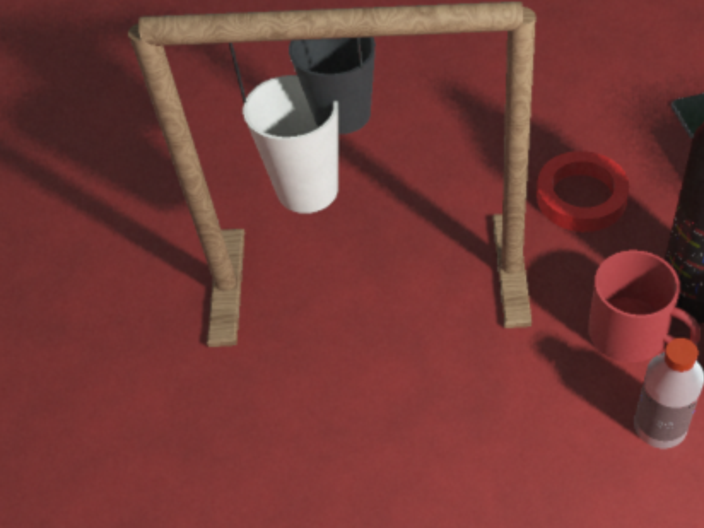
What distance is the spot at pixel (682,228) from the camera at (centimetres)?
Roughly 102.3 centimetres.
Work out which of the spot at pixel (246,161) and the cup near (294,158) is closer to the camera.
The cup near (294,158).
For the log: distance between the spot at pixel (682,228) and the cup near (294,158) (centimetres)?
Roughly 39.6 centimetres.
